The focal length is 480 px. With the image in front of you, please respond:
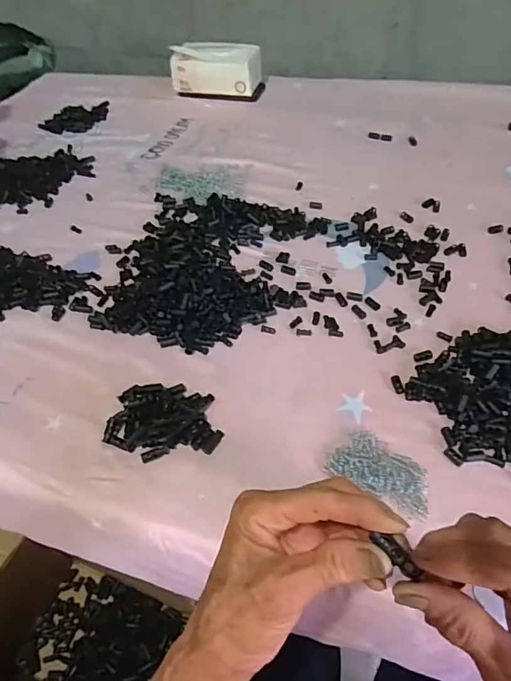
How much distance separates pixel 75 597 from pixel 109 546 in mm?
561

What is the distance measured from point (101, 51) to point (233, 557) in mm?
1563

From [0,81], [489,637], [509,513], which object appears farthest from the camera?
[0,81]

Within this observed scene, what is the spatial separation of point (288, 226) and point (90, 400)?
0.356m

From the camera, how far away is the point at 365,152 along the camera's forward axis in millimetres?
802

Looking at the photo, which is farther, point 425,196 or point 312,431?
point 425,196

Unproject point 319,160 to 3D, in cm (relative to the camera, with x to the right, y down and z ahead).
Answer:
(10.4, -29.4, 79.2)

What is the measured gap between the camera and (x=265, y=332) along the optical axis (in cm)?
54.9

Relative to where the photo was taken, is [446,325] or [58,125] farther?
[58,125]

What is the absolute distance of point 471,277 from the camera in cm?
59.6

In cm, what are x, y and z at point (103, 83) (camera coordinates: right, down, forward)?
(-35.4, -60.2, 113.1)

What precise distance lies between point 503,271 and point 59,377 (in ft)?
1.758

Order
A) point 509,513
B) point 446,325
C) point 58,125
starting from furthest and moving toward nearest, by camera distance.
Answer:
1. point 58,125
2. point 446,325
3. point 509,513

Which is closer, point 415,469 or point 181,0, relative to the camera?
point 415,469

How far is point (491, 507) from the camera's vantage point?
410 mm

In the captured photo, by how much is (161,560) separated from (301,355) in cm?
24.4

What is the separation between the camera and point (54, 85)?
1.098 meters

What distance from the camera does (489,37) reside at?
40.20 inches

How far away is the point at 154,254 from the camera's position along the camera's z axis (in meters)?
0.625

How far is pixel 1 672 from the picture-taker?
750 mm

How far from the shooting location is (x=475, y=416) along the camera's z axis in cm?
45.5

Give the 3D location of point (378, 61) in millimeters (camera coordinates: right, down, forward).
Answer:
(297, -673, 1167)

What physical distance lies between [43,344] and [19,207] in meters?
0.316
